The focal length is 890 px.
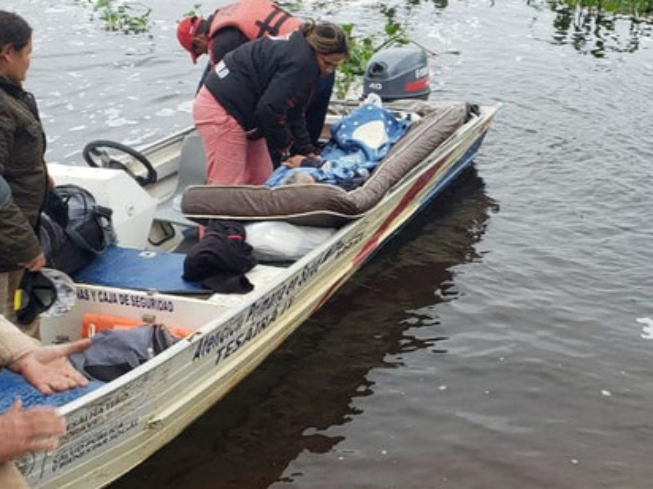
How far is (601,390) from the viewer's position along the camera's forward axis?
605cm

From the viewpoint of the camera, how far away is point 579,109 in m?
12.6

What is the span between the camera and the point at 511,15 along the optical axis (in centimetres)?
2009

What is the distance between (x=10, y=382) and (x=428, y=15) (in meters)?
17.3

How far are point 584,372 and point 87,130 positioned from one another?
7.91 metres

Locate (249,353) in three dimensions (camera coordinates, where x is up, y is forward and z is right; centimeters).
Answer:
(-68, 546, -48)

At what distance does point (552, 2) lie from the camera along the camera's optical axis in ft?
70.3

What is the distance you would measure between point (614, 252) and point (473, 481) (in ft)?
12.2

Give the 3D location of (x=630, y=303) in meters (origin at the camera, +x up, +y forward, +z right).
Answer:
(-0.47, 7.21, 2.43)

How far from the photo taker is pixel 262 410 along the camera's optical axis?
5.72 meters

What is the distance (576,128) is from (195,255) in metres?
7.61

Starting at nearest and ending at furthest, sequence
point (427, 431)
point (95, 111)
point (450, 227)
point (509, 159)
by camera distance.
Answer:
point (427, 431)
point (450, 227)
point (509, 159)
point (95, 111)

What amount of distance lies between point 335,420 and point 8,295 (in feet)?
7.32

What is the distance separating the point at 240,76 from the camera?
22.2ft

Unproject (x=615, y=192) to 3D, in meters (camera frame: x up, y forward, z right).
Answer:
(0.56, 9.58, 3.08)

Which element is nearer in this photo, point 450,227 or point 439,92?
point 450,227

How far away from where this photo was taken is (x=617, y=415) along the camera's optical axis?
5.79 m

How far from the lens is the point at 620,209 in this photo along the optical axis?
9136mm

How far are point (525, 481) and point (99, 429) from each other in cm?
250

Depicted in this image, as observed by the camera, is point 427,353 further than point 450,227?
No

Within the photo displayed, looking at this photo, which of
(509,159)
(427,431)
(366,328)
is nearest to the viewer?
(427,431)

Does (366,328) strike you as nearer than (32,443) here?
No

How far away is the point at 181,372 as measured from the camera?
4645 millimetres
